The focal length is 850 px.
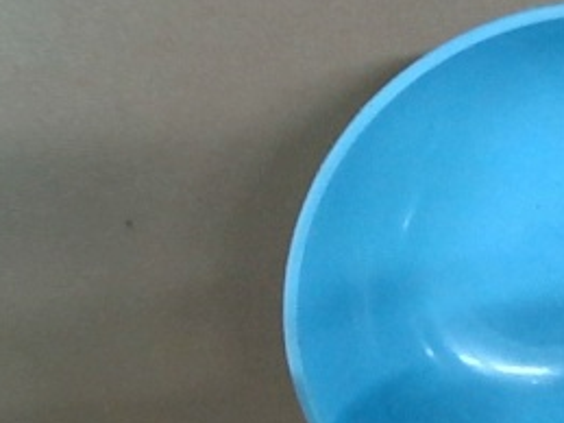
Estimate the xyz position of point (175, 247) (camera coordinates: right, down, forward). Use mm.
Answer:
(-29, 10, 240)

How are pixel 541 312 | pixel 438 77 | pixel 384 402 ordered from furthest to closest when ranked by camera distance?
pixel 541 312
pixel 384 402
pixel 438 77

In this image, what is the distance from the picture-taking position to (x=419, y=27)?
22.0 cm

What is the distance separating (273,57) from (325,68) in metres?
0.014

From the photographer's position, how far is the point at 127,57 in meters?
0.230

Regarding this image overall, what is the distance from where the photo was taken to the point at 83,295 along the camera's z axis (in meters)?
0.246

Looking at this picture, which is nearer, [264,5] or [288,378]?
[264,5]

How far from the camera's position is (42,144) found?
0.238 meters

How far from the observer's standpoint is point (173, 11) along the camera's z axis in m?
0.226

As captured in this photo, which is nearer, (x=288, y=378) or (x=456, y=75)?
(x=456, y=75)

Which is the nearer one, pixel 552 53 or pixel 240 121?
pixel 552 53

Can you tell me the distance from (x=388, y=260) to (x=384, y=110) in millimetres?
55

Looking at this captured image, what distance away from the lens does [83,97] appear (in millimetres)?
234

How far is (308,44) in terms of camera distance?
224 mm

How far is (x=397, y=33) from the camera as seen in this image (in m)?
0.221

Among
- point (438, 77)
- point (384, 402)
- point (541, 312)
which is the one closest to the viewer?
point (438, 77)

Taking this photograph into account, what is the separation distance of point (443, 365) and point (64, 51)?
0.432 ft

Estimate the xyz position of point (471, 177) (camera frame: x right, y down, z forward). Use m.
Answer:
(0.050, -0.009, 0.217)

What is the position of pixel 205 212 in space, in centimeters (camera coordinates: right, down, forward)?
(-2.0, 0.0, 23.7)

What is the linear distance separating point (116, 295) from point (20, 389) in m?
0.041

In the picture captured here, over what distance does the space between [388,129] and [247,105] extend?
5.4cm

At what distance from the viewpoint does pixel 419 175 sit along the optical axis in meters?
0.212

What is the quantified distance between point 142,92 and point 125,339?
0.230ft
